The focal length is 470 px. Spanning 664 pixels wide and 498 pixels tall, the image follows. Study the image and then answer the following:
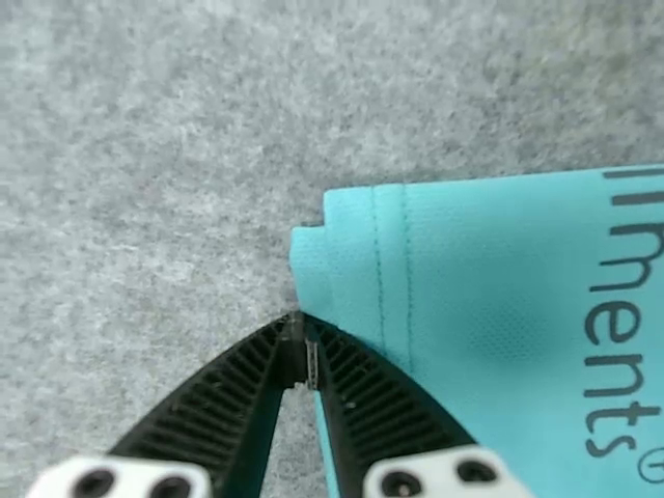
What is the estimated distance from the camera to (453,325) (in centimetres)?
11.1

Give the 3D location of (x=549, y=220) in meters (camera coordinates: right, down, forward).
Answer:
(0.049, -0.005, 0.101)

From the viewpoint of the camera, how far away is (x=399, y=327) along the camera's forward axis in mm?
112

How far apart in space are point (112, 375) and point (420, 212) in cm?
9.1

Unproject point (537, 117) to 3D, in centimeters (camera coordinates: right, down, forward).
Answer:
(4.6, -2.7, 10.0)

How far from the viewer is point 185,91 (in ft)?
0.338

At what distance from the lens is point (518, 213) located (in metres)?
0.101

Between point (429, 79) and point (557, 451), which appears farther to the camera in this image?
point (557, 451)

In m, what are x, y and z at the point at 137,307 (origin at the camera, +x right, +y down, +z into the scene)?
(-0.046, 0.016, 0.120)

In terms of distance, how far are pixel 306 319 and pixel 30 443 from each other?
0.092m

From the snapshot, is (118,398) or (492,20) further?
(118,398)

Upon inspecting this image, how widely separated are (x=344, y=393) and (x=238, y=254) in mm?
42

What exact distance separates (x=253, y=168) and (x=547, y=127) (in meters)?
0.064

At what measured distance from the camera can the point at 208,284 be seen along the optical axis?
116 millimetres

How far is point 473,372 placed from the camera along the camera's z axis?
0.115 metres

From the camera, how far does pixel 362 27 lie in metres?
0.097

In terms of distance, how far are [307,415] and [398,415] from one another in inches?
1.70

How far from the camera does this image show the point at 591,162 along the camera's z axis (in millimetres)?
102

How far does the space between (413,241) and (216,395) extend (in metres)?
0.053

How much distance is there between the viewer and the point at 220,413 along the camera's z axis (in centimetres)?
9.0

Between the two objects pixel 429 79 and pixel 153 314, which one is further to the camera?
pixel 153 314
